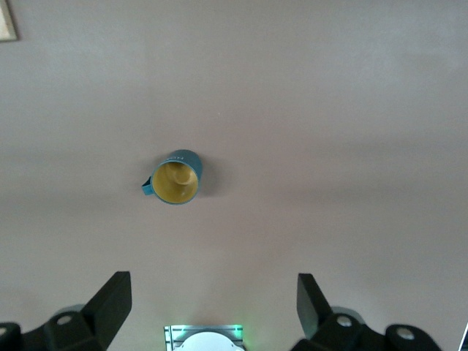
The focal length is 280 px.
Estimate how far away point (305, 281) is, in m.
0.136
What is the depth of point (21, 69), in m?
0.513
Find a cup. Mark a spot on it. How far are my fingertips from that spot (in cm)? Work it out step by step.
Where the fingertips would meet: pixel (217, 279), depth ~ 16.4 cm
Cup: pixel (175, 187), depth ~ 56.8 cm
Ahead = object depth - fingertip depth = 56.8 - 16.4 = 40.4 cm
Right of the fingertips ~ -10.9 cm
Down from the fingertips ~ -3.8 cm
Distance = sqrt(ahead**2 + right**2 + down**2) = sqrt(40.4**2 + (-10.9)**2 + (-3.8)**2) = 42.0 cm
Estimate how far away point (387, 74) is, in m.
0.525
